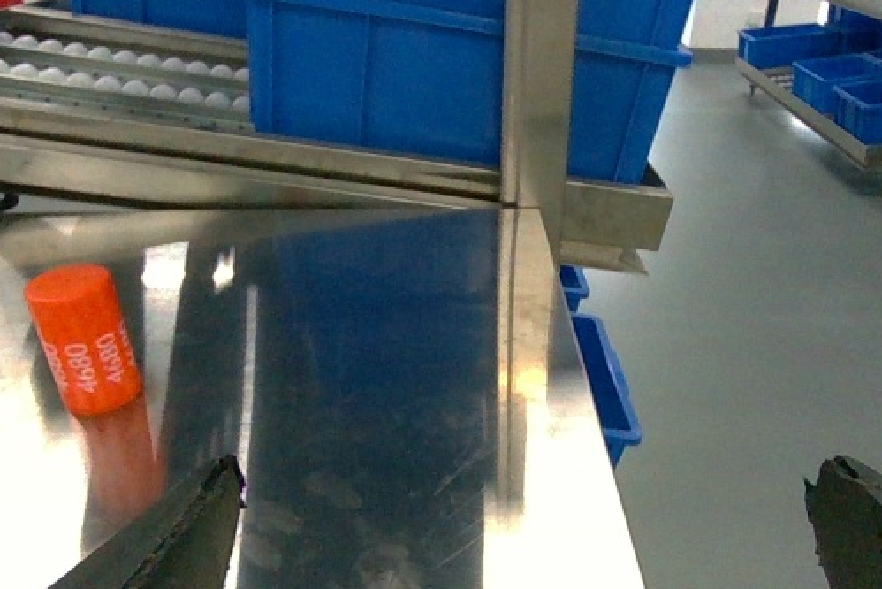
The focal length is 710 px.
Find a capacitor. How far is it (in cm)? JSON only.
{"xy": [83, 338], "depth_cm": 41.1}
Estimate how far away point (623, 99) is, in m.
0.762
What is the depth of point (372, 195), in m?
0.752
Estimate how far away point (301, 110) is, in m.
0.788
